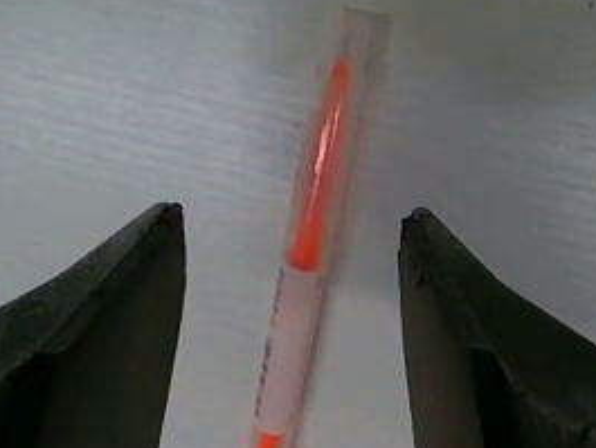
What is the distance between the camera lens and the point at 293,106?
0.17 meters

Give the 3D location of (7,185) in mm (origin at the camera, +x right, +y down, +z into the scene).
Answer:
(-64, -9, 196)

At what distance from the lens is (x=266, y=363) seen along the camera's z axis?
0.692ft

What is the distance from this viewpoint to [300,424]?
220 mm

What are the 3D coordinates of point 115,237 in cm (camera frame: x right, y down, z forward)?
(-2.7, 0.2, 13.1)

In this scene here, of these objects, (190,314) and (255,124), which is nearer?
(255,124)

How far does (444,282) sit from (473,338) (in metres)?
0.02

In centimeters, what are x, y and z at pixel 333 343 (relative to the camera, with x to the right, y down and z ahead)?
(0.8, 2.6, 20.5)

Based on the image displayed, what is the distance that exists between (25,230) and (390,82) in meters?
0.09

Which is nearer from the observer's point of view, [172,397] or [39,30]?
[39,30]

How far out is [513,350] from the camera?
0.09 metres

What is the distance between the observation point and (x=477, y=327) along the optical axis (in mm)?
93

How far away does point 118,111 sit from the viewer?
0.18 meters

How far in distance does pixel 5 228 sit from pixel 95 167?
3.0 centimetres

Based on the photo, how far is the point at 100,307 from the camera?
0.332 feet

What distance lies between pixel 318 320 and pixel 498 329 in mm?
110

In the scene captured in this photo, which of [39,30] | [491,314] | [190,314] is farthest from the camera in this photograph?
[190,314]

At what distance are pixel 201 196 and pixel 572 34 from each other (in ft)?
0.27

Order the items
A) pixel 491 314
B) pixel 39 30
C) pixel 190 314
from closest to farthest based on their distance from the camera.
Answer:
pixel 491 314, pixel 39 30, pixel 190 314

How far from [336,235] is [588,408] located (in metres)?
0.12

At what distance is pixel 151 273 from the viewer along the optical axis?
124 mm

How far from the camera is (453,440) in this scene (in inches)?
3.46
